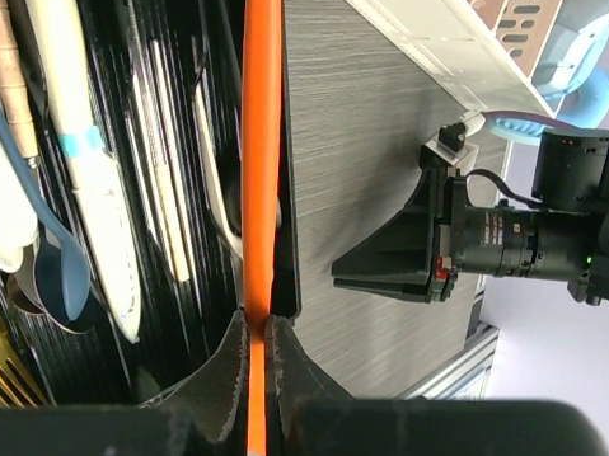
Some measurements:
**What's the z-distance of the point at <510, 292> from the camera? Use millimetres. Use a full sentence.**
In camera coordinates, the point at <510, 292> has a depth of 790mm.

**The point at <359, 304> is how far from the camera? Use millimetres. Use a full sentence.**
The point at <359, 304> has a depth from the camera of 504mm.

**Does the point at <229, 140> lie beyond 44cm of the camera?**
No.

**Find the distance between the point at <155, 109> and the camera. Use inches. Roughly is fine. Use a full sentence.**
In this image, the depth of the point at <155, 109> is roughly 11in.

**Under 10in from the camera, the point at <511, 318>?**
No.

